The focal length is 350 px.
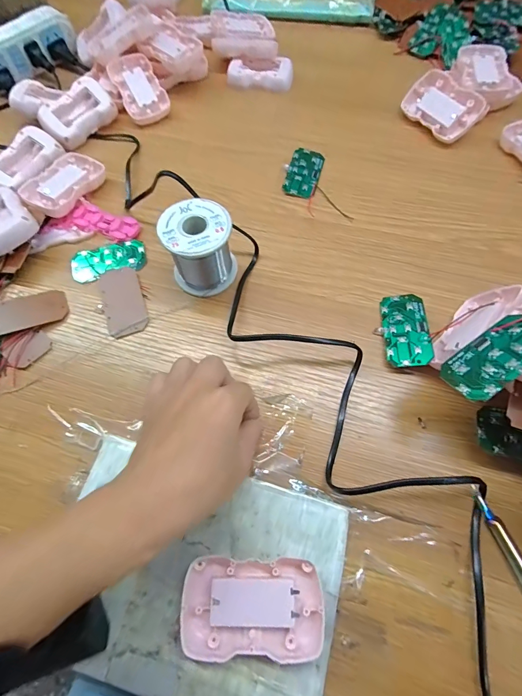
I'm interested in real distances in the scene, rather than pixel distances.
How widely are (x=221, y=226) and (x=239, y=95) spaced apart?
28.2 cm

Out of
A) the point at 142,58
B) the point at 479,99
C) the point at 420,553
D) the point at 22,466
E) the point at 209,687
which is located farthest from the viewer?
the point at 142,58

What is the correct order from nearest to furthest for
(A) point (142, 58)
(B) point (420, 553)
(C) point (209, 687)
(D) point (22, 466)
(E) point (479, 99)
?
(C) point (209, 687)
(B) point (420, 553)
(D) point (22, 466)
(E) point (479, 99)
(A) point (142, 58)

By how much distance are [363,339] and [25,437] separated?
0.302 meters

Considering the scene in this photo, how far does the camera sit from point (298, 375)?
30.8 cm

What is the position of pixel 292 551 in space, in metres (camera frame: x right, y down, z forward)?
(0.022, 0.144, 0.248)

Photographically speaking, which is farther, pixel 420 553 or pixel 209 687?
pixel 420 553

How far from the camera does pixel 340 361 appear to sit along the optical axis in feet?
1.023

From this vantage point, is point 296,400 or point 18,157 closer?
point 296,400

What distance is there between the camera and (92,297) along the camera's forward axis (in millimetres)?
340

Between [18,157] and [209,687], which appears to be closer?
[209,687]

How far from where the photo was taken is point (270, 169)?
0.404 metres

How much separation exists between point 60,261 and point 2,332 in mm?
92

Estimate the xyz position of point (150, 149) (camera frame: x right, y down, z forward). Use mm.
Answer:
(-133, -240, 424)

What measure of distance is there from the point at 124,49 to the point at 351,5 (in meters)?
0.343

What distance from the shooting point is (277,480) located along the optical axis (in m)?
0.269

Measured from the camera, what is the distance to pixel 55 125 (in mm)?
414

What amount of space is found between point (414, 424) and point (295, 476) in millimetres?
108

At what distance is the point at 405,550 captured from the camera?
25.1 cm

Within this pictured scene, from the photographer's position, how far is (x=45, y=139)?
1.355ft

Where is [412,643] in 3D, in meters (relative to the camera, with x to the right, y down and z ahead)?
(0.100, 0.195, 0.231)

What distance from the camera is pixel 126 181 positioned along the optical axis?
15.74 inches

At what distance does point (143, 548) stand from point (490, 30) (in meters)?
0.701
